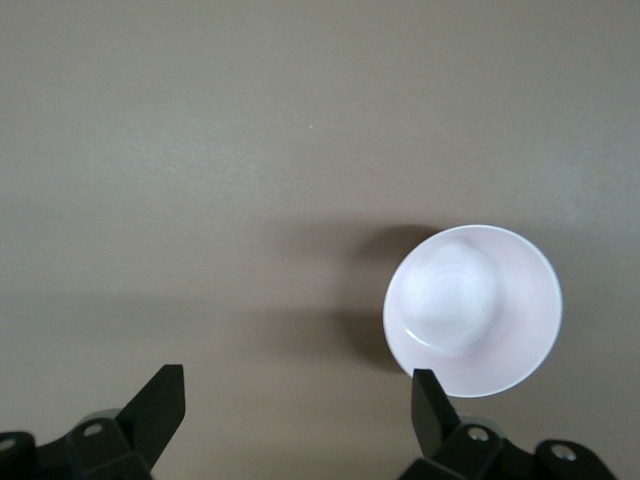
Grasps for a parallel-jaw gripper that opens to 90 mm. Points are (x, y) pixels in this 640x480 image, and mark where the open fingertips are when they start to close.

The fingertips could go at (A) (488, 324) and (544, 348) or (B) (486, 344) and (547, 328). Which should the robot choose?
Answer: A

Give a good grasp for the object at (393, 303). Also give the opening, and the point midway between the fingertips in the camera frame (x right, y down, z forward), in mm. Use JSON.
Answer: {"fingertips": [[487, 265], [516, 225]], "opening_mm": 36, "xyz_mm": [132, 1, 285]}

